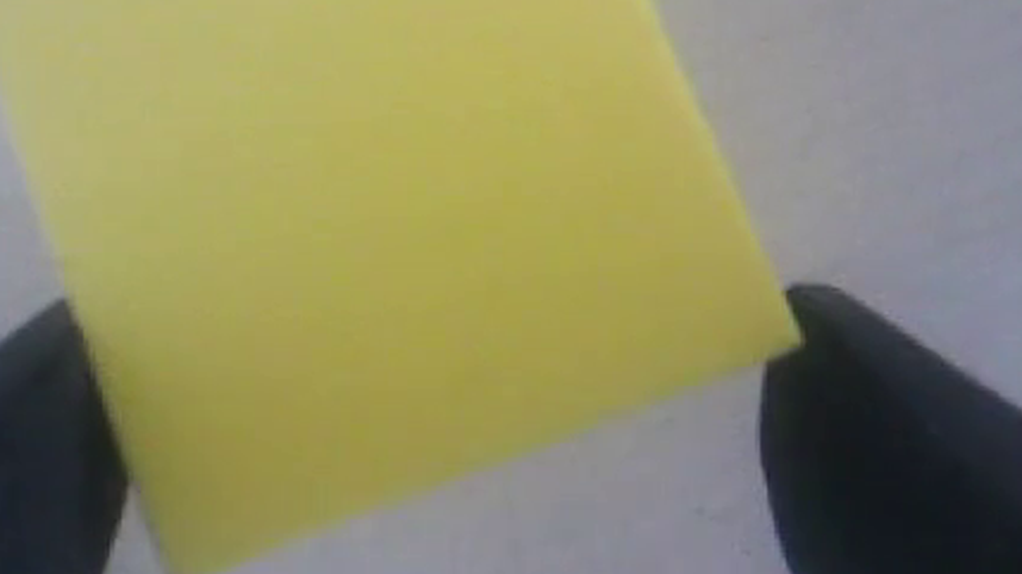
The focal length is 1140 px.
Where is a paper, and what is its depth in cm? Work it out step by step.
Position in the image: (394, 220)
Edges: (68, 287), (660, 36)
Apparent span = √((660 - 68)² + (287 - 36)²) = 643 px
True span ≈ 6.1 cm
Depth = focal length × true span / apparent span = 1140 × 6.1 / 643 = 10.8 cm
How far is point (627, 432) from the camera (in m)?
0.154
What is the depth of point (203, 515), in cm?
10.6
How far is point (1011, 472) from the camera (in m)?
0.085
